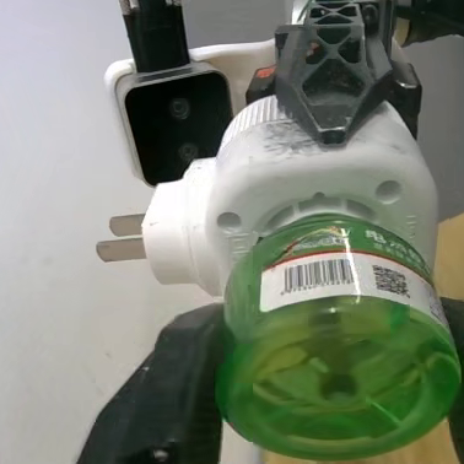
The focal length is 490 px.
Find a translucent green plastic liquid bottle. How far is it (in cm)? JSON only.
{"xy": [343, 370], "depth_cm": 7.7}
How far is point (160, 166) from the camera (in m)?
0.19
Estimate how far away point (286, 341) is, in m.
0.07
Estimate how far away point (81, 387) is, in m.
0.30
